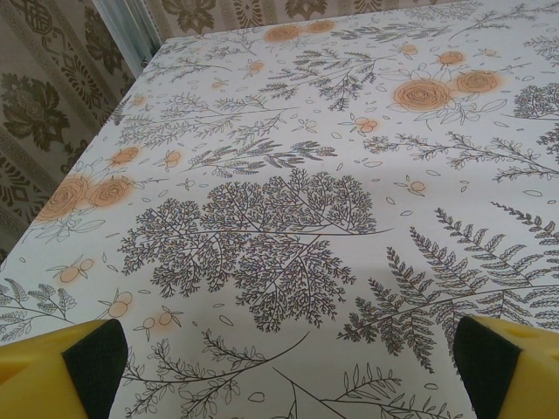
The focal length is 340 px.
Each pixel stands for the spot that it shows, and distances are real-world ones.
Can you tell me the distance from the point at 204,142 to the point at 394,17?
0.237 meters

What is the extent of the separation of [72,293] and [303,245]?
138mm

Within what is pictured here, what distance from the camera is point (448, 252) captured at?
17.0 cm

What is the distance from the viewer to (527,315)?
146mm

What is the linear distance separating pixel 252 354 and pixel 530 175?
180 mm

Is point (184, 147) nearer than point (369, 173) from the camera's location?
No

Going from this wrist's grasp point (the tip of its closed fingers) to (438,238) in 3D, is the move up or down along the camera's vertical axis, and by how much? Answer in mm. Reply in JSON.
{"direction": "up", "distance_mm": 19}

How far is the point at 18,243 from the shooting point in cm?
23.2

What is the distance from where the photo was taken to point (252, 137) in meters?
0.259

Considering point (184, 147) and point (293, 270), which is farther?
point (184, 147)

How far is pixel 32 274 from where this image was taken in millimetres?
212

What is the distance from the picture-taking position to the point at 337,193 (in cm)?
20.9

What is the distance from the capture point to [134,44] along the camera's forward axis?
424 millimetres

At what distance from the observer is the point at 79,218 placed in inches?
9.33

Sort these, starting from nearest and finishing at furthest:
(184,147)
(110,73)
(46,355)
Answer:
(46,355), (184,147), (110,73)

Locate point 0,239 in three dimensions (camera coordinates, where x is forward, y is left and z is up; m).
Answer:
(0.284, 0.238, -0.025)

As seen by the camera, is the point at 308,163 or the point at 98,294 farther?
the point at 308,163

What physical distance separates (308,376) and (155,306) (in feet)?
0.294

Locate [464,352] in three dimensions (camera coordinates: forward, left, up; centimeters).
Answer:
(8.9, -4.8, -3.8)

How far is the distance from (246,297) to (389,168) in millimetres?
117

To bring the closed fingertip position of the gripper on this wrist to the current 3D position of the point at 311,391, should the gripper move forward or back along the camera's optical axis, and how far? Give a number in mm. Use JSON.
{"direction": "forward", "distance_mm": 49}

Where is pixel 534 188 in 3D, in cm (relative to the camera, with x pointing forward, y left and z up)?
(18.4, -13.8, 1.2)

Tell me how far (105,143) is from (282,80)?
164mm

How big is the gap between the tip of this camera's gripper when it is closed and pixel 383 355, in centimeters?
7.3

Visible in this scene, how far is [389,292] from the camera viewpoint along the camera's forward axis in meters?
0.163

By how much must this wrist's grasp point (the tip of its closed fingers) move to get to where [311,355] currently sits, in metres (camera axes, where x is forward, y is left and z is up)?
(0.058, -0.011, -0.031)

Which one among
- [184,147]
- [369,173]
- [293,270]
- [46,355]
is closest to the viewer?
[46,355]
